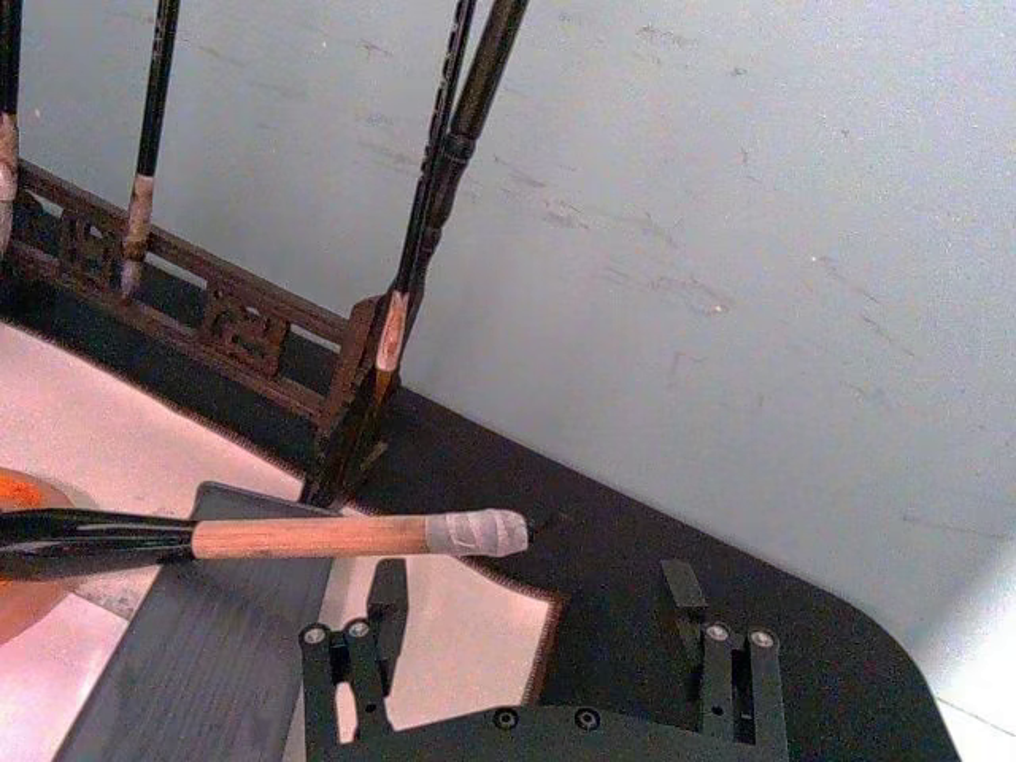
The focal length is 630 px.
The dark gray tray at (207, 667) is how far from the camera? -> 20.4 cm
